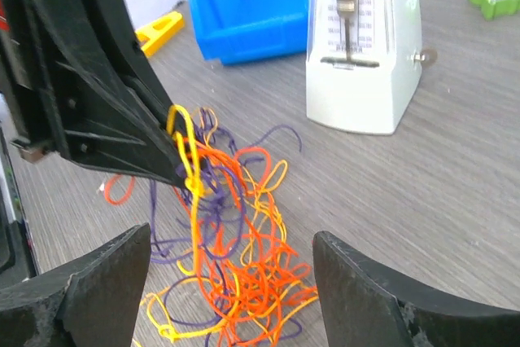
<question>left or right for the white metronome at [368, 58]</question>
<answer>The white metronome at [368, 58] is positioned to the gripper's right.</answer>
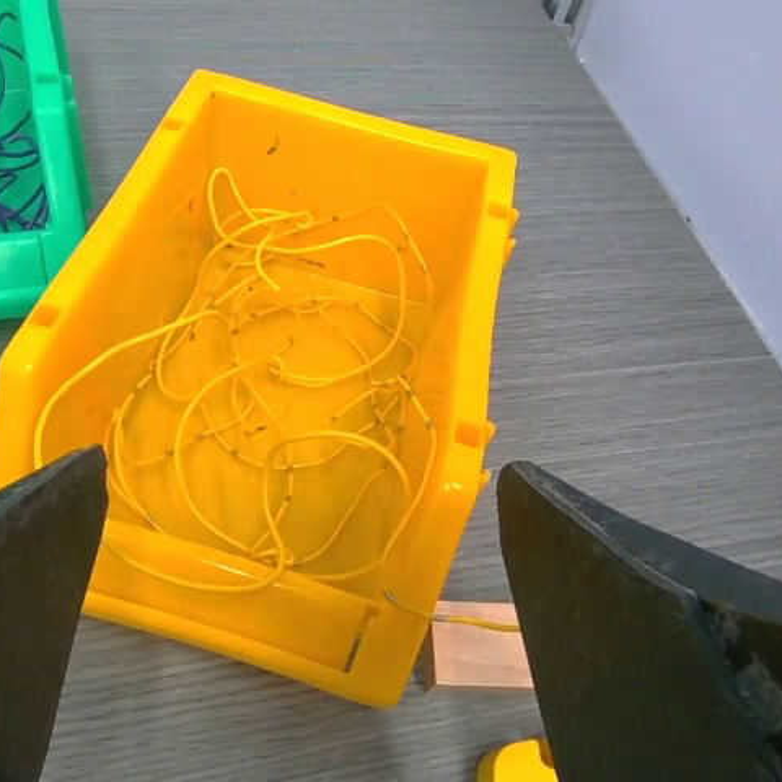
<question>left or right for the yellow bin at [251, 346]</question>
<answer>The yellow bin at [251, 346] is positioned to the gripper's left.</answer>
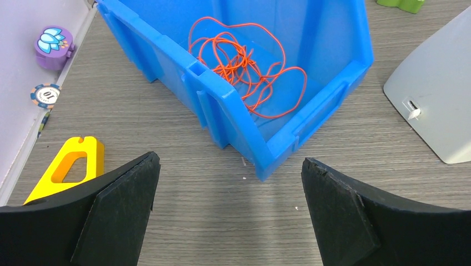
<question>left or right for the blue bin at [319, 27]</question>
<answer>The blue bin at [319, 27] is positioned to the gripper's right.</answer>
